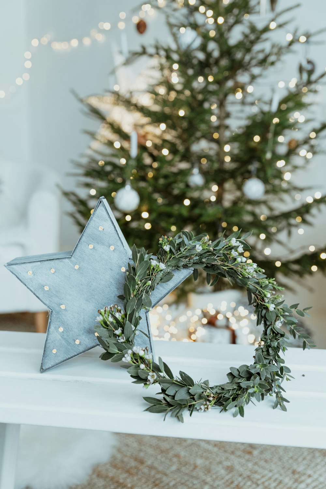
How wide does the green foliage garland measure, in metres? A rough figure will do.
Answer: ~0.3 m
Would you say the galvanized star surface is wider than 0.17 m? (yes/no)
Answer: Yes
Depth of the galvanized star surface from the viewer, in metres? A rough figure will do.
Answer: ~1.2 m
